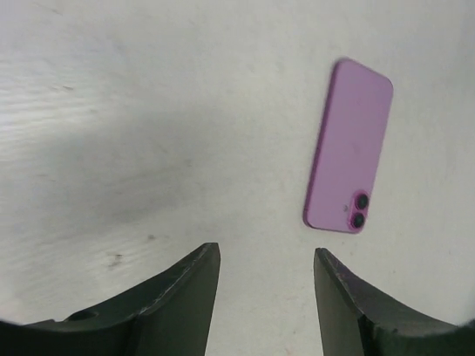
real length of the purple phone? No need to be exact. Best guess, 147 mm.
